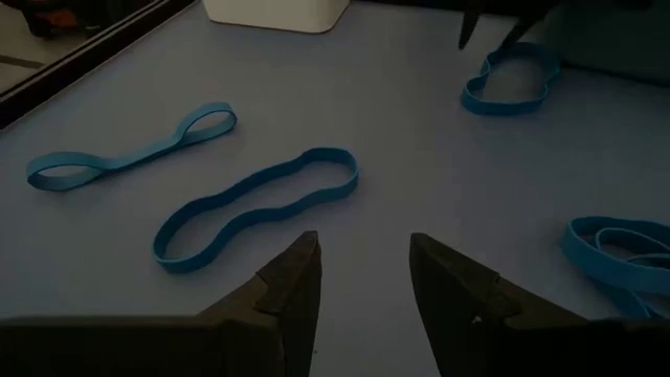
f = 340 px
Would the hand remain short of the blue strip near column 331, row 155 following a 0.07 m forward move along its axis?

yep

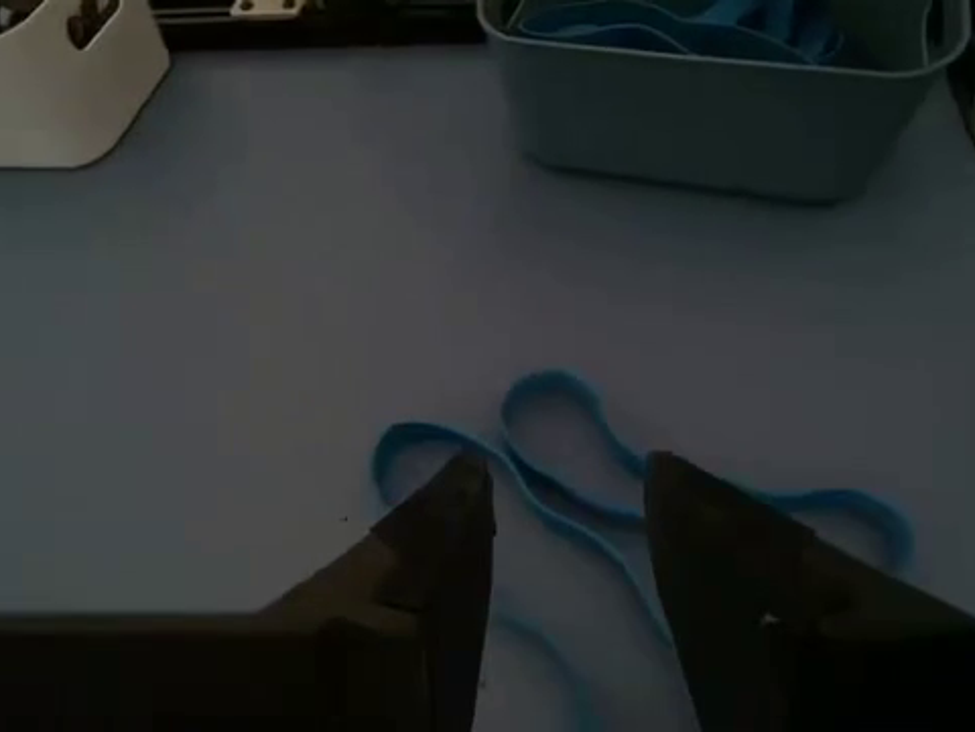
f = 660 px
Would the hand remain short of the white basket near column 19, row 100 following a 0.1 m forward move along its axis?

yep

